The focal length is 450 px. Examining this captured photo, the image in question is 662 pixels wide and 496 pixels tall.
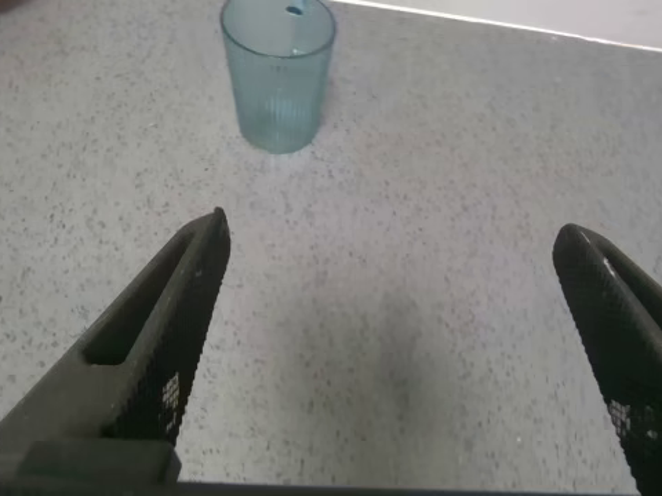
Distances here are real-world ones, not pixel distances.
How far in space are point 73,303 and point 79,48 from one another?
27.0cm

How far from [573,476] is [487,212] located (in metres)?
0.218

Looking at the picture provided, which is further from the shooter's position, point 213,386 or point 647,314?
point 213,386

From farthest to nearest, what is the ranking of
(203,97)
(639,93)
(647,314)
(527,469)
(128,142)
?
(639,93) → (203,97) → (128,142) → (527,469) → (647,314)

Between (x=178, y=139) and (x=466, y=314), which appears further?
(x=178, y=139)

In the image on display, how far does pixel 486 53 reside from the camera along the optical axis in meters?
0.517

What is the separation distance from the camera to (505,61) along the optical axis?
1.685 ft

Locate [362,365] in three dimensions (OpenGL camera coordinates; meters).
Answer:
(0.023, -0.085, -0.319)

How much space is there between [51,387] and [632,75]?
664 millimetres

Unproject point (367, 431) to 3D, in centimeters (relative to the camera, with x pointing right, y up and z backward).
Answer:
(2.5, -12.4, -29.8)

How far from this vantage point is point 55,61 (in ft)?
1.419

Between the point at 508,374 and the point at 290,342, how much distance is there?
0.164 metres

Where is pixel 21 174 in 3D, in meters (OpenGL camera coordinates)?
(-0.247, 0.059, -0.367)

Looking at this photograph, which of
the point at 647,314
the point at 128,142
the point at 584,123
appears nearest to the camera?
the point at 647,314

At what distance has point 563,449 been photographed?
0.305 metres

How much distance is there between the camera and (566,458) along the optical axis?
0.302 metres

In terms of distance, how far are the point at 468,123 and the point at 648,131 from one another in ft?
0.715

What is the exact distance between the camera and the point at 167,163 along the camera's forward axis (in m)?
0.388

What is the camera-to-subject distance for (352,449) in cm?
29.1

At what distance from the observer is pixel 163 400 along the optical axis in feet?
0.272

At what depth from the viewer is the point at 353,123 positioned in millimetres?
435

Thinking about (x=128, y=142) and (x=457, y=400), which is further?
(x=128, y=142)

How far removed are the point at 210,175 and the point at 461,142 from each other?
0.794 feet
